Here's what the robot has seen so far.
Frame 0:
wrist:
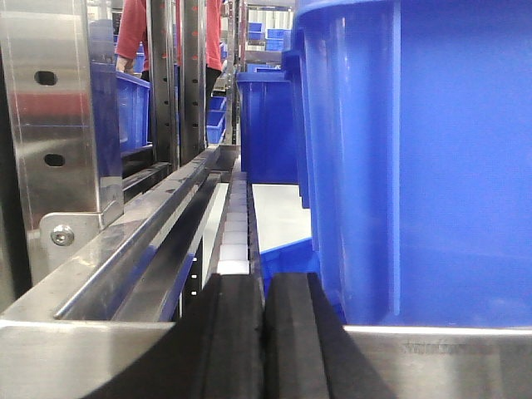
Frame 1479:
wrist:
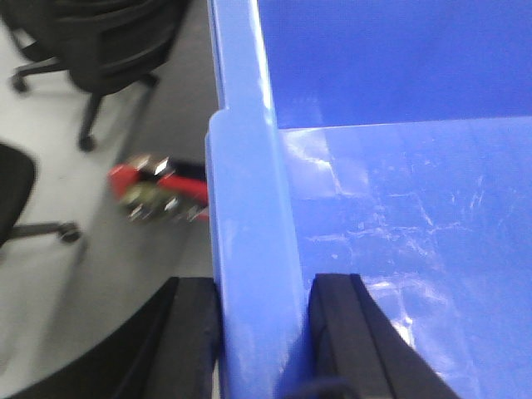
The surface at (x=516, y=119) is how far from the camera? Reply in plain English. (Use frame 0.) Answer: Estimated at 17.7 cm.
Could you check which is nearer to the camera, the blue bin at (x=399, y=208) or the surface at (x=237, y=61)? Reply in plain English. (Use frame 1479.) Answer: It looks like the surface at (x=237, y=61) is nearer.
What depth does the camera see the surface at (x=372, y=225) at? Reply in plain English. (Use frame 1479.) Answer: I'd say 29.7 cm.
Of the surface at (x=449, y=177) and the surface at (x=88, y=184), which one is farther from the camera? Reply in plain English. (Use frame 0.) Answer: That would be the surface at (x=88, y=184).
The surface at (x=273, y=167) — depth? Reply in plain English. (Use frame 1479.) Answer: 11.2 cm.
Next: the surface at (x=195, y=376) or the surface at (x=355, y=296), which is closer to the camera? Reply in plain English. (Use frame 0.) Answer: The surface at (x=195, y=376) is in front.
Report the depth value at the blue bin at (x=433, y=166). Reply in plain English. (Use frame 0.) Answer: It's roughly 18.6 cm from the lens.
